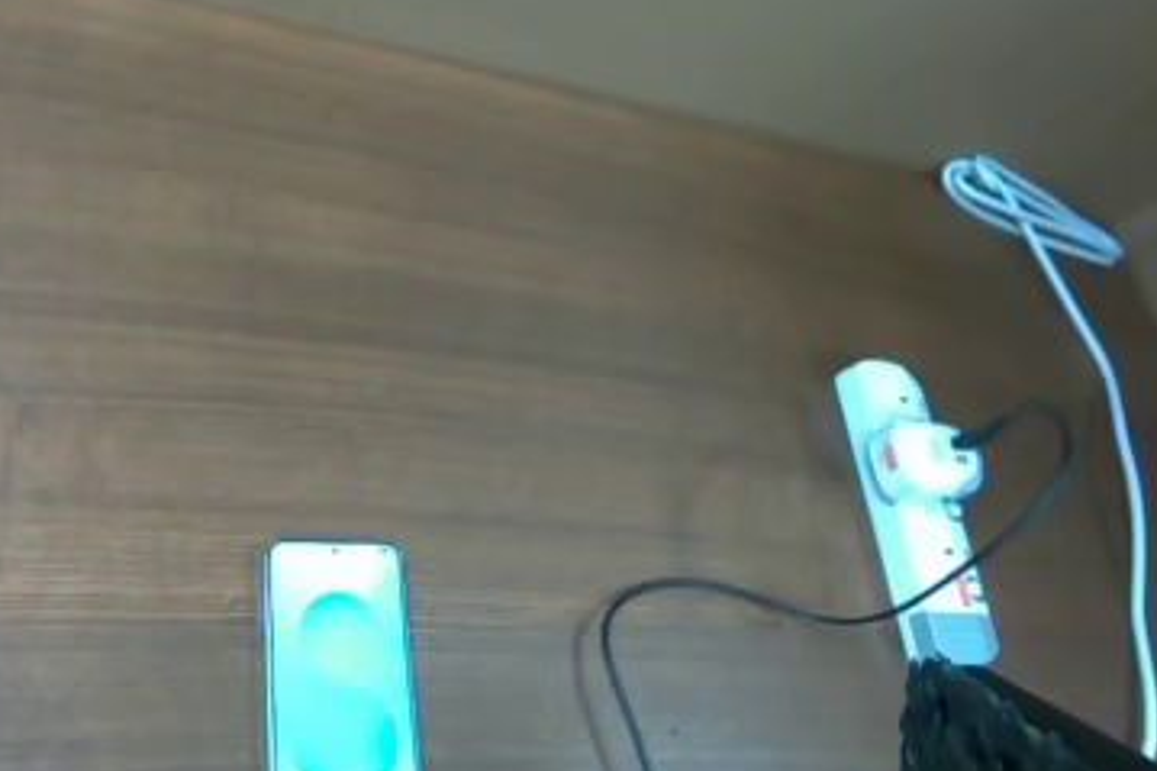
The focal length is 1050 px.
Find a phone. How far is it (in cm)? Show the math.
Pixel: (340, 643)
Edge pixels: (266, 704), (414, 698)
Size in the image = √((414 - 266)² + (704 - 698)²) = 148 px
Physical size ≈ 7.1 cm
Distance = focal length × physical size / size in the image = 1050 × 7.1 / 148 = 50.4 cm
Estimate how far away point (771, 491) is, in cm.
66.5
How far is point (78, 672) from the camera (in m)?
0.46
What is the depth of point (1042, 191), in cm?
92.7
